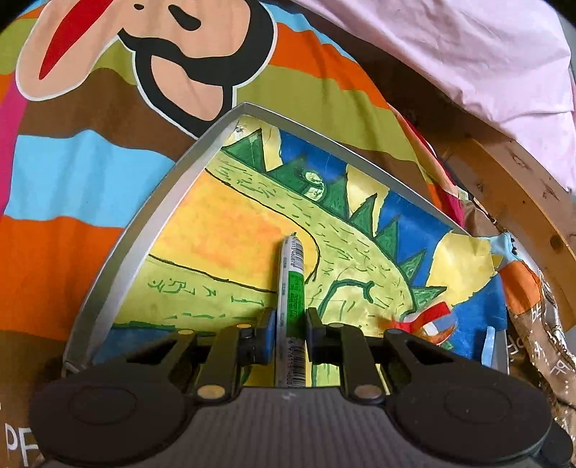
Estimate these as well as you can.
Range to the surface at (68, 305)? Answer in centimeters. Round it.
Close to 11 centimeters.

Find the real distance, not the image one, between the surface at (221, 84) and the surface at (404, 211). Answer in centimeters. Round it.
That's roughly 24 centimeters.

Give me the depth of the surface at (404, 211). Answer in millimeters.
Roughly 276 millimeters.

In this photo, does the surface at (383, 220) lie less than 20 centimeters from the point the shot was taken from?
no

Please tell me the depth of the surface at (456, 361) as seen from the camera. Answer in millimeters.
65 millimeters or so.

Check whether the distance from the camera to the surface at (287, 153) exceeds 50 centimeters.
no

